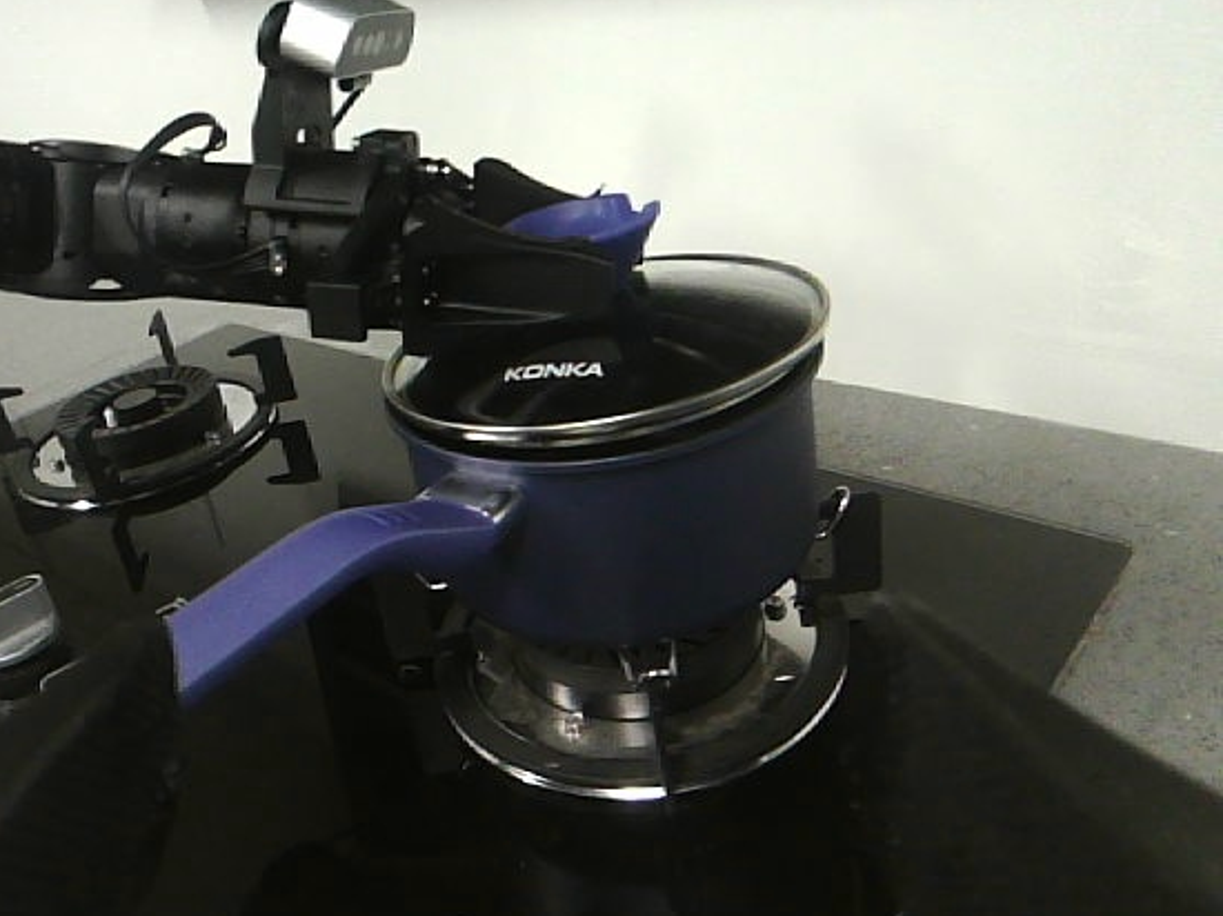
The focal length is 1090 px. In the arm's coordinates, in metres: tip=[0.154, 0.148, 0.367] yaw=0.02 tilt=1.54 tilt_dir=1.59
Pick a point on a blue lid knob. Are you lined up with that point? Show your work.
Blue lid knob: at (590, 225)
Going straight down, the gripper lands: below the picture
Error right in the picture ≈ 0.027 m
Error up in the picture ≈ 0.298 m
Picture right, in the arm's axes = (cos(yaw), sin(yaw)) = (cos(0.02), sin(0.02)) = (1.000, 0.020)
Picture up, in the arm's axes = (-sin(yaw), cos(yaw)) = (-0.020, 1.000)
Move = error right × picture right + error up × picture up = 0.027 × (1.000, 0.020) + 0.298 × (-0.020, 1.000) = (0.021, 0.299) m
New position = tip + move = (0.154, 0.148) + (0.021, 0.299) = (0.175, 0.447) m
Distance to move = √(0.021² + 0.299²) = 0.300 m
Lined up (within 0.02 m)? 0.300 ≥ 0.02, so no
